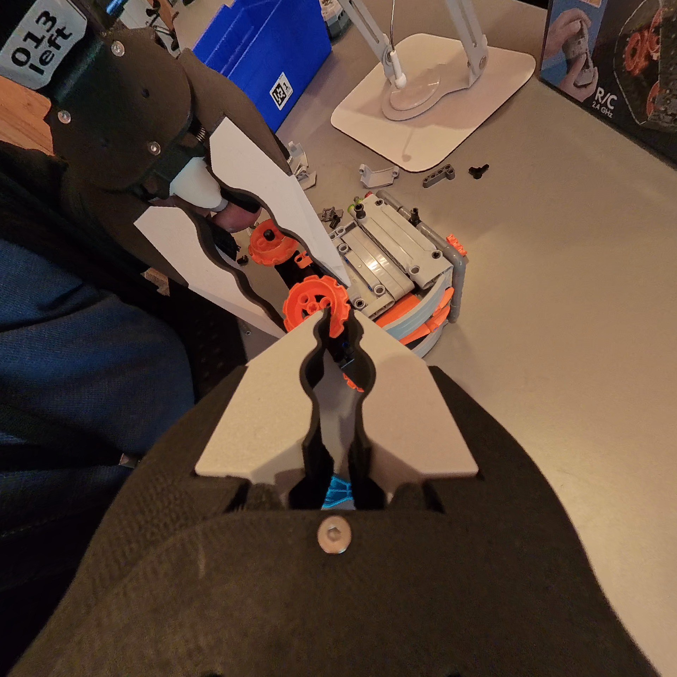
Input: From the camera, how far is the surface at (76, 549)?
A) 39.2 centimeters
B) 18.6 centimeters
Output: B
Input: Where along the depth axis is the surface at (65, 84), counting from the camera?
A) 13.2 centimeters
B) 24.8 centimeters
C) 7.0 centimeters
D) 3.7 centimeters
Output: A
Input: Range to the surface at (65, 257)?
A) 13.2 centimeters
B) 3.8 centimeters
C) 7.0 centimeters
D) 24.8 centimeters
Output: D
